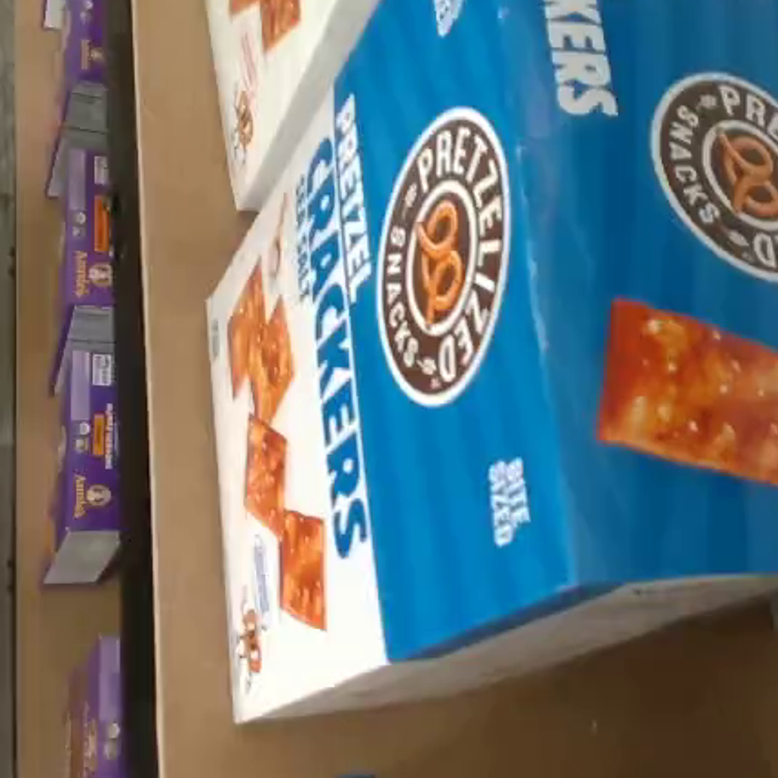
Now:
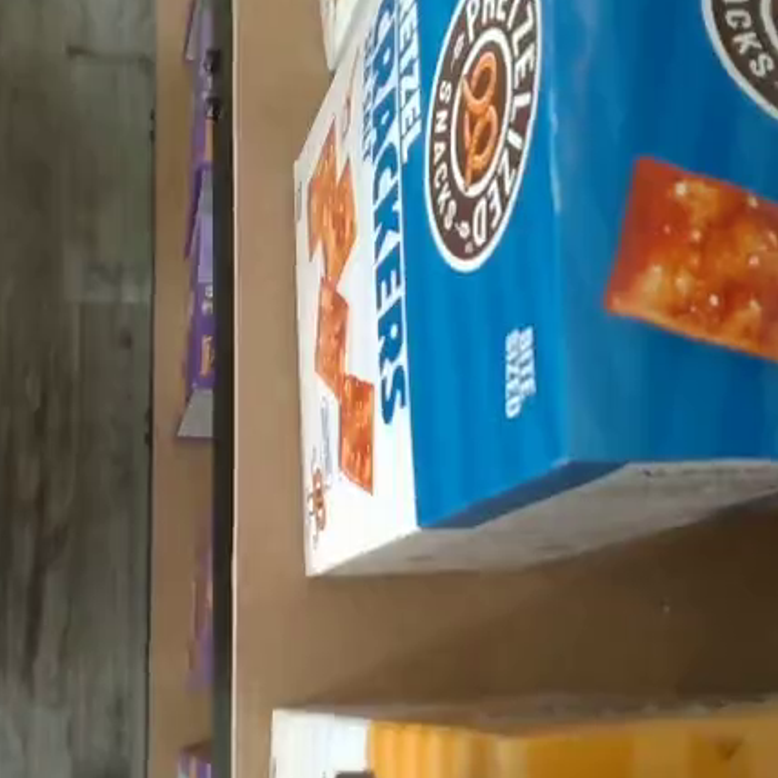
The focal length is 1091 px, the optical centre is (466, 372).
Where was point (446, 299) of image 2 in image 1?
[411, 432]
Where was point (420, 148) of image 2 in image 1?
[371, 288]
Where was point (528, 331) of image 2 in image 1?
[516, 462]
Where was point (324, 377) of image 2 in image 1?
[257, 514]
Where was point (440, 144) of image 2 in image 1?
[395, 285]
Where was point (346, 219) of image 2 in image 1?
[280, 356]
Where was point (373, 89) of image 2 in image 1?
[310, 233]
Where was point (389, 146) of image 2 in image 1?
[333, 286]
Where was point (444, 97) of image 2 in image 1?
[397, 241]
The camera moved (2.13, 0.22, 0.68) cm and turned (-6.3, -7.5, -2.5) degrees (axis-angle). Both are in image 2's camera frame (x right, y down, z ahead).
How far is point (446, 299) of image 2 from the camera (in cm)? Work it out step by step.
In image 1: (411, 432)
Lens distortion: small
Corrected for the turn = (411, 432) rotated by (6.3, 7.5, 2.5) degrees = (554, 312)
Parallax in x = 554 - 446 = 108 px
Pixels from centre = 554 - 466 = 88 px
Depth = (focal length * move right - pixels from centre * move ahead) / parallax = (1091 * 2.13 - 88 * 0.68) / 108 = (2323.83 - 59.84) / 108 = 2263.99 / 108 = 21.0 cm
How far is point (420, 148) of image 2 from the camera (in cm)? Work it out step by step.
In image 1: (371, 288)
Lens distortion: small
Corrected for the turn = (371, 288) rotated by (6.3, 7.5, 2.5) degrees = (520, 165)
Parallax in x = 520 - 420 = 100 px
Pixels from centre = 520 - 466 = 54 px
Depth = (focal length * move right - pixels from centre * move ahead) / parallax = (1091 * 2.13 - 54 * 0.68) / 100 = (2323.83 - 36.72) / 100 = 2287.11 / 100 = 22.9 cm
